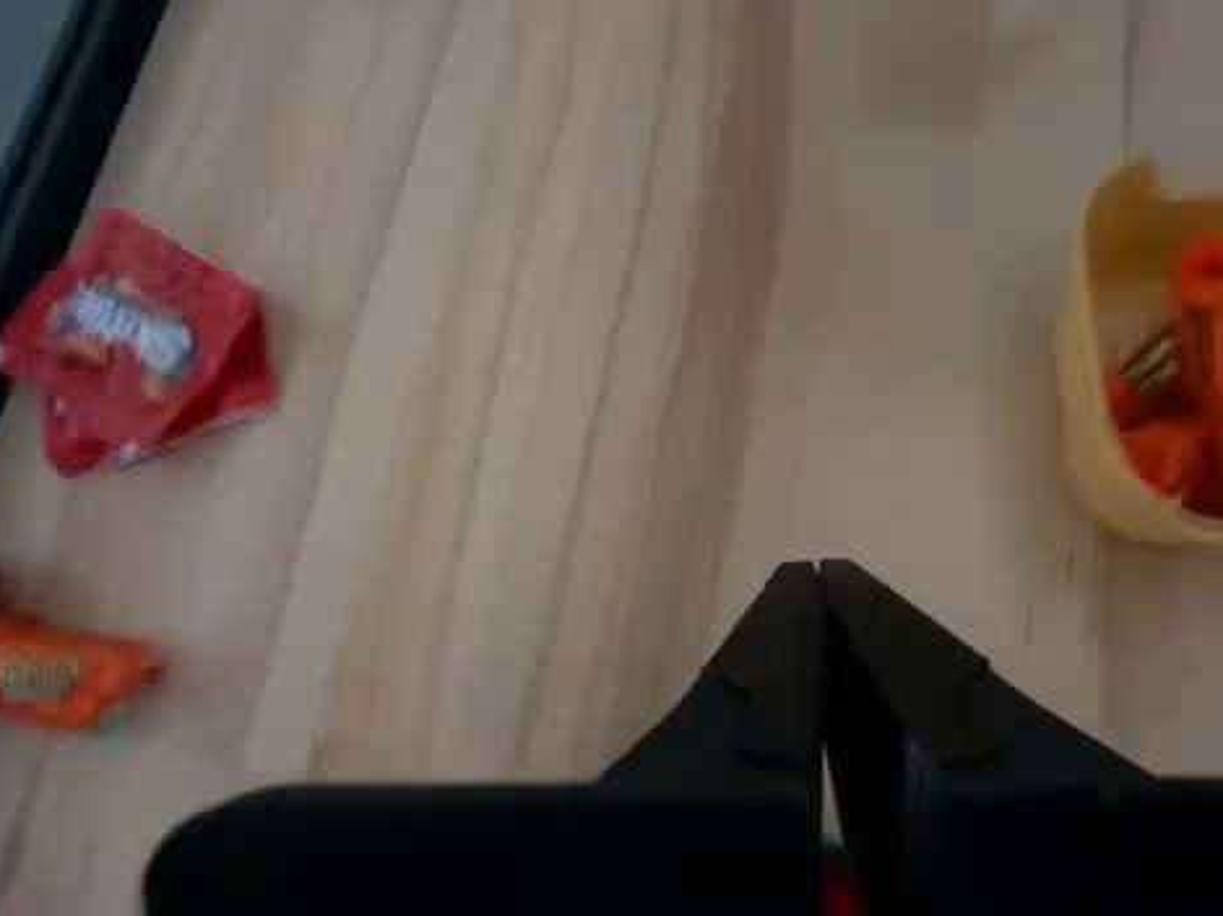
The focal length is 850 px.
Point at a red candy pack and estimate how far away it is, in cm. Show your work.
Pixel: (136, 331)
Edge pixels: (17, 377), (251, 284)
Span in the image = sqrt((251 - 17)^2 + (377 - 284)^2) = 252 px
Real span: about 9.0 cm
Depth = focal length * real span / span in the image = 850 * 9.0 / 252 = 30.4 cm
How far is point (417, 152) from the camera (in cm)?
31.7
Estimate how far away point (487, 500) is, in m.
0.28
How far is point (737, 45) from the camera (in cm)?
31.3
